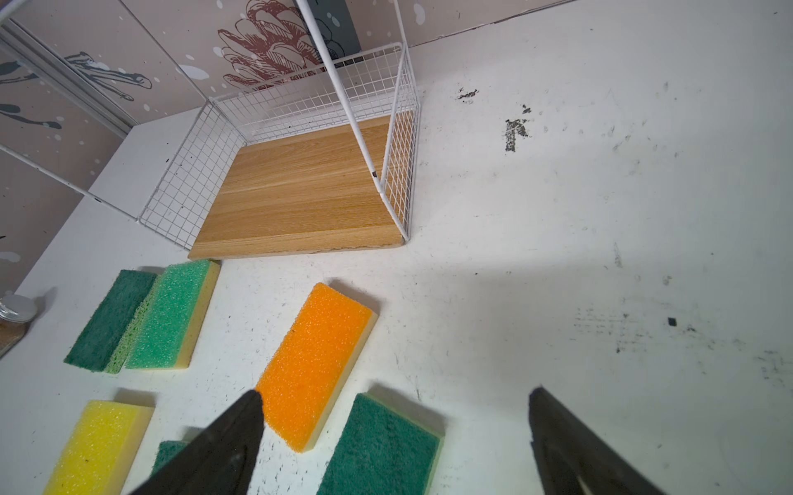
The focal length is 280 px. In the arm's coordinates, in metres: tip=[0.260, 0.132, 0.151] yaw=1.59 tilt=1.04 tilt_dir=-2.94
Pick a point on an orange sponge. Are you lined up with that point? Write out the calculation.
Orange sponge: at (309, 368)
Spot straight below the gripper: (448, 413)
Error right in the image ≈ -0.114 m
Error up in the image ≈ 0.033 m
Image right, in the arm's axes = (cos(yaw), sin(yaw)) = (cos(1.59), sin(1.59)) = (-0.019, 1.000)
Image up, in the arm's axes = (-sin(yaw), cos(yaw)) = (-1.000, -0.019)
Move = error right · image right + error up · image up = -0.114 · (-0.019, 1.000) + 0.033 · (-1.000, -0.019) = (-0.031, -0.115) m
Target = tip + move = (0.260, 0.132) + (-0.031, -0.115) = (0.229, 0.017) m
Length of the move = √((-0.031)² + (-0.115)²) = 0.119 m
Lined up (within 0.02 m)? 0.119 ≥ 0.02, so no
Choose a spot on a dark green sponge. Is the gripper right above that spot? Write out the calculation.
Dark green sponge: at (166, 446)
Spot straight below the gripper: (448, 413)
Error right in the image ≈ -0.250 m
Error up in the image ≈ -0.021 m
Image right, in the arm's axes = (cos(yaw), sin(yaw)) = (cos(1.59), sin(1.59)) = (-0.019, 1.000)
Image up, in the arm's axes = (-sin(yaw), cos(yaw)) = (-1.000, -0.019)
Move = error right · image right + error up · image up = -0.250 · (-0.019, 1.000) + (-0.021) · (-1.000, -0.019) = (0.026, -0.250) m
Target = tip + move = (0.260, 0.132) + (0.026, -0.250) = (0.286, -0.118) m
Length of the move = √(0.026² + (-0.250)²) = 0.251 m
Lined up (within 0.02 m)? 0.251 ≥ 0.02, so no
